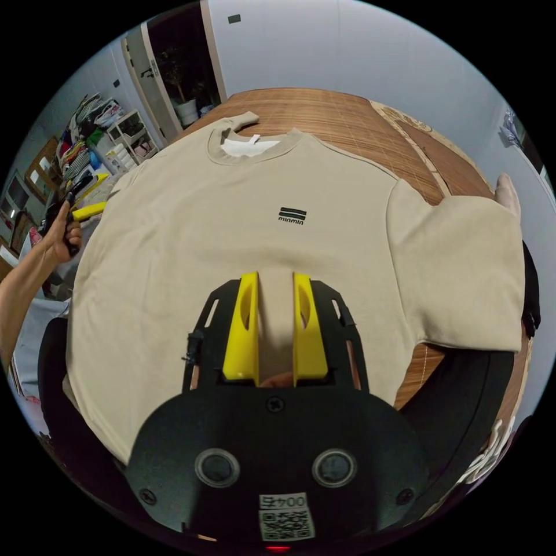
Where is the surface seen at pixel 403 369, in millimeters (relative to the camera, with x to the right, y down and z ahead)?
(137, 94, 132)

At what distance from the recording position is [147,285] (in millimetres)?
194

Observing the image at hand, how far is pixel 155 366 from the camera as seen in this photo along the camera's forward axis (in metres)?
0.158

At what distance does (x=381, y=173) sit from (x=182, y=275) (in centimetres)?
37.3

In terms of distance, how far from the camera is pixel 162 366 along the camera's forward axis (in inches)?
6.25

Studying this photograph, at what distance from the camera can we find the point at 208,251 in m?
0.202

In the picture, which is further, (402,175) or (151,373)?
(402,175)

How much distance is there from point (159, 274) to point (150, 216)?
0.144m

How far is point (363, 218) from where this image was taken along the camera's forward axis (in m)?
0.198

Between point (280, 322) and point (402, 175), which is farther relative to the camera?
point (402, 175)

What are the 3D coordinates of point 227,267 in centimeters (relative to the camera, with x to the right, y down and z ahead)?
(-6.3, -2.0, 19.3)

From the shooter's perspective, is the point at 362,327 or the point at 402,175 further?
the point at 402,175

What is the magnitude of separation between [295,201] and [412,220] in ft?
0.590

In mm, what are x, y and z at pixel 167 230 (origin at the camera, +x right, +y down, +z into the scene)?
(-183, -86, 222)

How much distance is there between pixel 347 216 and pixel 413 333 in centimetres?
17.1

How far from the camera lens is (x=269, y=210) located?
0.709 feet

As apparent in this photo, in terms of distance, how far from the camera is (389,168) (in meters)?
0.249

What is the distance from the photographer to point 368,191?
0.213m

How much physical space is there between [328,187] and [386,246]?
0.126 m

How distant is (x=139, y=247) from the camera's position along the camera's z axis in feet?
0.717

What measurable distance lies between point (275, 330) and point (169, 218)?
0.835ft
